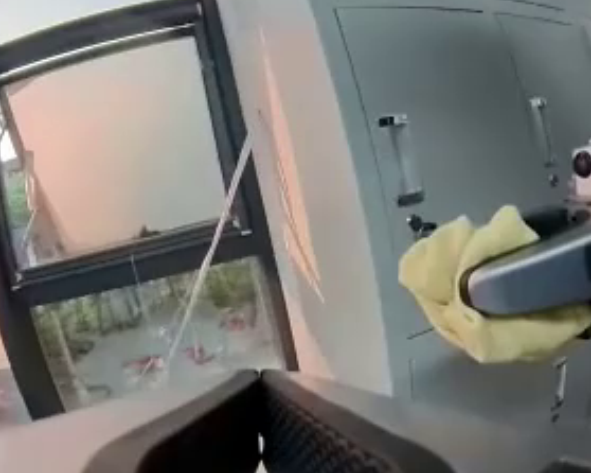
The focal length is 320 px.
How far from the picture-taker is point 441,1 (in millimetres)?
387

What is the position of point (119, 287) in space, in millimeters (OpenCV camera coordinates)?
(-571, 175, 949)

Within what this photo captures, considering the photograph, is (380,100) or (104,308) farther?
(104,308)

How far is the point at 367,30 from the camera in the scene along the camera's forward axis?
1.180 feet

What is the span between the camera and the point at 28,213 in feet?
3.158

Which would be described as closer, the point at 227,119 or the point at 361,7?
the point at 361,7

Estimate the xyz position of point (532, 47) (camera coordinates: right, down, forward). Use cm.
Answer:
(41.4, -31.0, 43.9)

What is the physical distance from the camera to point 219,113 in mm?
1048

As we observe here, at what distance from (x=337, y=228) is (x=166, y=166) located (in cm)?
85.8

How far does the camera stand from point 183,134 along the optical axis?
3.544ft

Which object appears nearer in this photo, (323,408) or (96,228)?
(323,408)

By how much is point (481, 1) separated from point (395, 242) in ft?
1.373

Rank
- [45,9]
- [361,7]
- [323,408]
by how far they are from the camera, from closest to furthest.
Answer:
[323,408] → [361,7] → [45,9]

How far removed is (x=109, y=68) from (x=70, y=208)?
21.78 inches

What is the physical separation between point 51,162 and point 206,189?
61.6cm

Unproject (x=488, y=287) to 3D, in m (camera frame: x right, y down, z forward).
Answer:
(0.094, 0.025, 0.147)

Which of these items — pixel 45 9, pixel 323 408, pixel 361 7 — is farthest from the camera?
pixel 45 9

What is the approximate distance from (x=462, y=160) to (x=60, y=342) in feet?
4.574

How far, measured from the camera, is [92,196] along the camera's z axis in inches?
40.77

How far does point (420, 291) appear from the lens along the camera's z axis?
0.173m

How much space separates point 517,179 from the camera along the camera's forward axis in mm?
435

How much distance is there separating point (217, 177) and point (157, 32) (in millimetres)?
596

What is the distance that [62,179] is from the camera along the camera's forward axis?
0.999 metres
